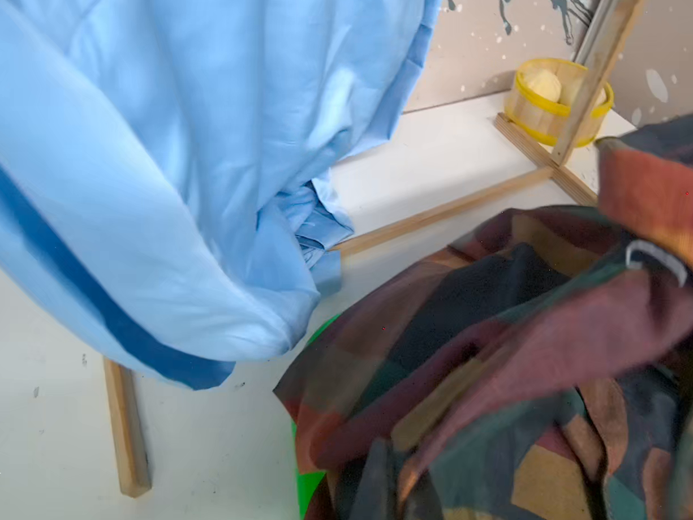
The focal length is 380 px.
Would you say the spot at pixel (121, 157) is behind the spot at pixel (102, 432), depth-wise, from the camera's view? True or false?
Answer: false
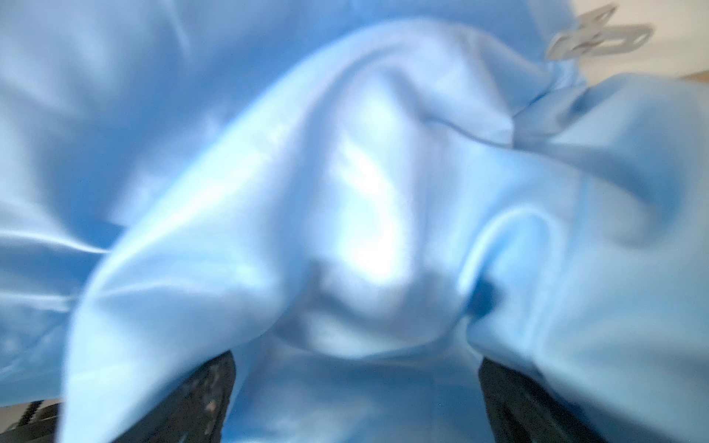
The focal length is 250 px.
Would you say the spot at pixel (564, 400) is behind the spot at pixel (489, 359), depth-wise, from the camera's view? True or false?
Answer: false
